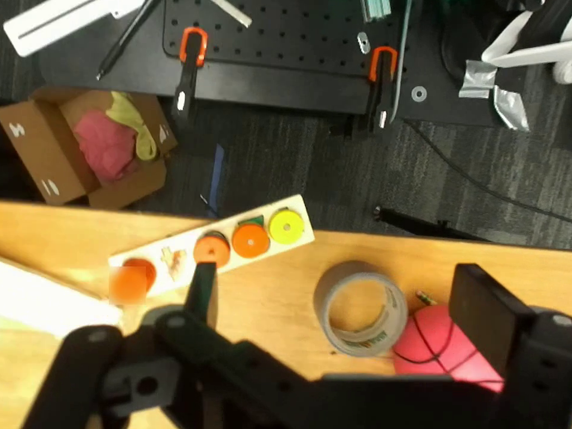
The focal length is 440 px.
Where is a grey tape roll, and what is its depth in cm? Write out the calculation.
Location: (367, 342)
Edge pixels: (320, 278), (396, 341)
Size in pixels = sqrt((396 - 320)^2 + (341 - 278)^2) = 99 px
Real size ≈ 10.4 cm
Depth = focal length * real size / size in pixels = 440 * 10.4 / 99 = 46.2 cm
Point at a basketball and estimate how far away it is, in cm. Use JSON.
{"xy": [433, 350], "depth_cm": 42.5}
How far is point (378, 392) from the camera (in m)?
0.092
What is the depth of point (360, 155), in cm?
136.7
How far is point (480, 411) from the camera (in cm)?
8.5
